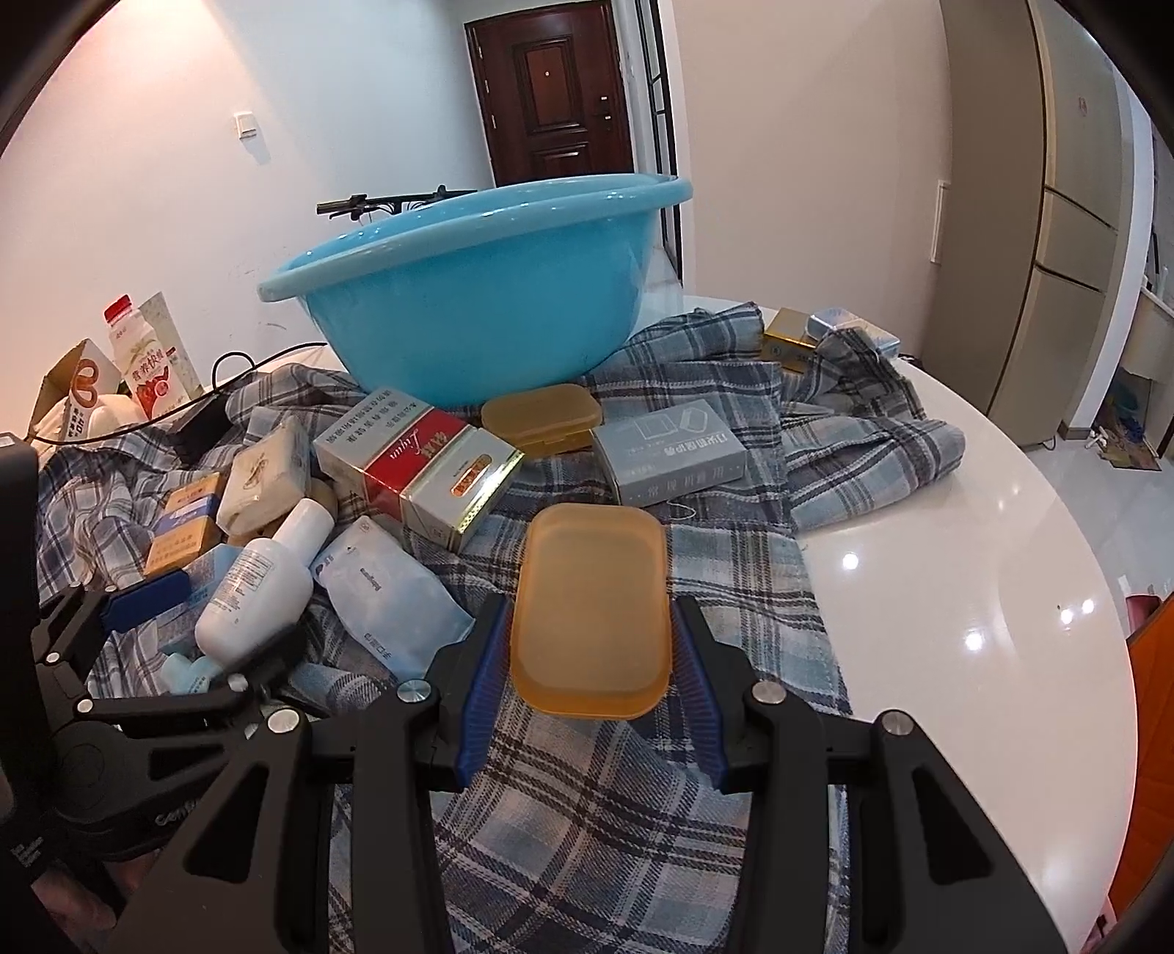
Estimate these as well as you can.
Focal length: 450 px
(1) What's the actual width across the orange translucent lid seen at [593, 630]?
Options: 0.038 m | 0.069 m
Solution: 0.038 m
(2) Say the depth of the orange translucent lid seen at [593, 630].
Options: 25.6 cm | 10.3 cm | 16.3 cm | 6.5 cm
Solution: 10.3 cm
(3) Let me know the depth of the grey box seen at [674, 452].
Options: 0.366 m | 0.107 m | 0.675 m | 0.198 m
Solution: 0.198 m
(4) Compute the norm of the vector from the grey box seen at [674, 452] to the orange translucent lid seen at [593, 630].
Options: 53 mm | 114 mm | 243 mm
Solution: 114 mm
